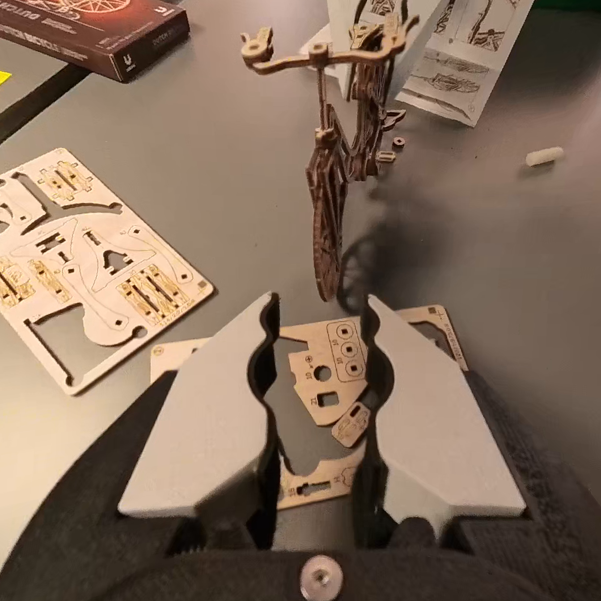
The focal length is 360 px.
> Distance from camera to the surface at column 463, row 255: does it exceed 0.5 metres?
No
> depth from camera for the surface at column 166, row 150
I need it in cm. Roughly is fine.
Maybe 28 centimetres.
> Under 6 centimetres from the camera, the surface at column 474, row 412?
No
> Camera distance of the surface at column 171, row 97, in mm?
313 millimetres or so.
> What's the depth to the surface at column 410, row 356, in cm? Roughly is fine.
It's 10 centimetres away.
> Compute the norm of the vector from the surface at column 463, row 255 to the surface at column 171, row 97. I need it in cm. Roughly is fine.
Just about 26 centimetres.
